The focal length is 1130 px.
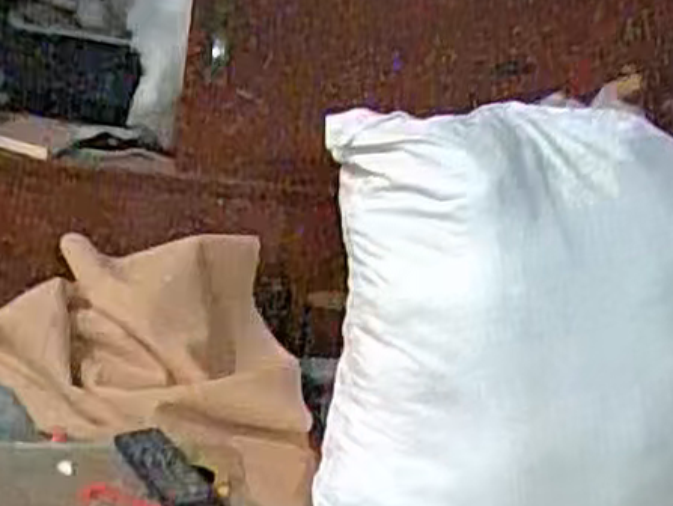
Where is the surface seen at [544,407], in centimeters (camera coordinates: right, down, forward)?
(21.1, 15.6, 113.7)

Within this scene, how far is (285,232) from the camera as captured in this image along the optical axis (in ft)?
4.859

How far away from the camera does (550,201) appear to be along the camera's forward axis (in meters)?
1.115

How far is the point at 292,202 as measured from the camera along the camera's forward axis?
144.4 cm

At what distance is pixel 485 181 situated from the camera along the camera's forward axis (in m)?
1.110

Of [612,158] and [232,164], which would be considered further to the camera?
[232,164]

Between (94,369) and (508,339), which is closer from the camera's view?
(508,339)

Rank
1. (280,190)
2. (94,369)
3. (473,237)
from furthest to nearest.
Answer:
1. (280,190)
2. (94,369)
3. (473,237)

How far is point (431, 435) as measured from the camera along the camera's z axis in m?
1.178

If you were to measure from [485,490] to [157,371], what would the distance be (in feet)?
1.287

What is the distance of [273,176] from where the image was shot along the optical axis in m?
1.428

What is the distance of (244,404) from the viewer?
1.260 m

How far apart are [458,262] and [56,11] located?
82.4 centimetres

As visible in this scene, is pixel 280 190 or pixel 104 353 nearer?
pixel 104 353

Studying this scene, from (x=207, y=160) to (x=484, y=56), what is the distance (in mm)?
454

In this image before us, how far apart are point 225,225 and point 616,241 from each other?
1.983ft

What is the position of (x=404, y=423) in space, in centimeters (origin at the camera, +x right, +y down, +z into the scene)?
(7.1, 18.0, 118.3)

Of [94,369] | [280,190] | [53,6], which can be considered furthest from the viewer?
[53,6]

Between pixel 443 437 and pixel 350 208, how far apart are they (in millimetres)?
258

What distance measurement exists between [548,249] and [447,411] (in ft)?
0.648

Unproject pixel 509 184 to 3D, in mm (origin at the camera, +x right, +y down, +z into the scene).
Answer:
(171, -68, 1106)

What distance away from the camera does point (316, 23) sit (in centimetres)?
110.9

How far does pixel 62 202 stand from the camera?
164.9 cm
